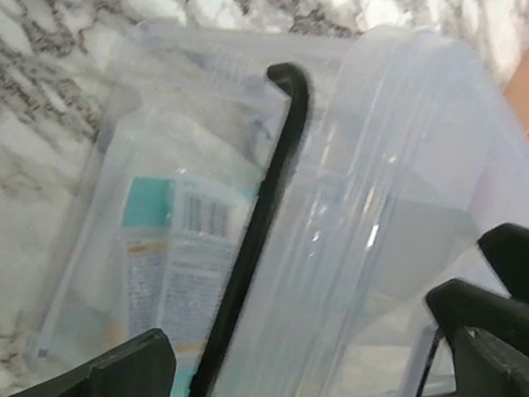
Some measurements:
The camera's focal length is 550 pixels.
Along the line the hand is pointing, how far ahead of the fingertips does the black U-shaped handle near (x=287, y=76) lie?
Around 2.1 in forward.
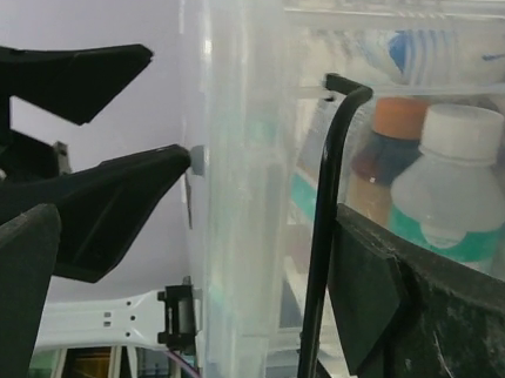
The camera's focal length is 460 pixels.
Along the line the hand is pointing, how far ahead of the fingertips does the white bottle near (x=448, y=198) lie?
Around 0.9 in forward.
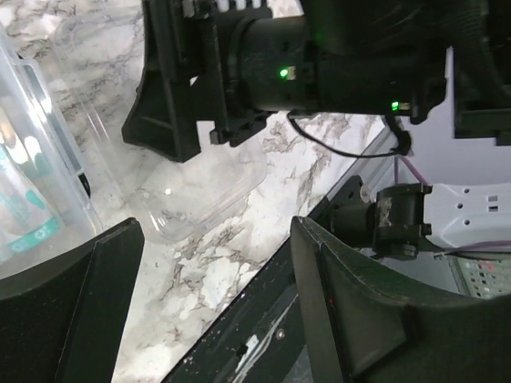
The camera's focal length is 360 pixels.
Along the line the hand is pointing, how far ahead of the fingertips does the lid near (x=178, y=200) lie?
Around 5.3 in forward.
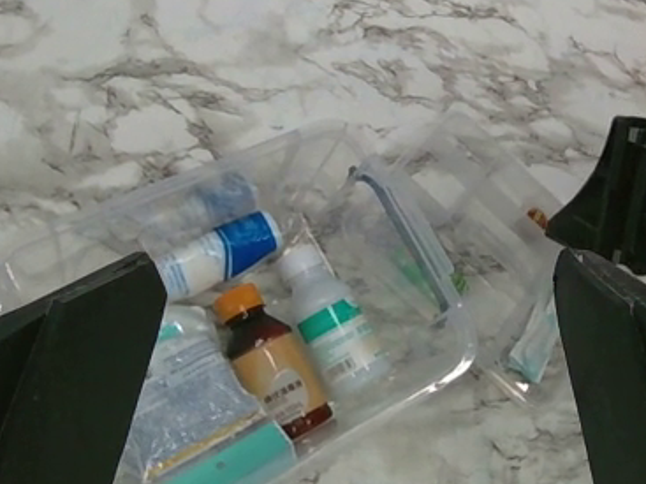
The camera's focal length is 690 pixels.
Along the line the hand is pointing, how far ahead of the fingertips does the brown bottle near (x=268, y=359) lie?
Around 4.0 in forward.
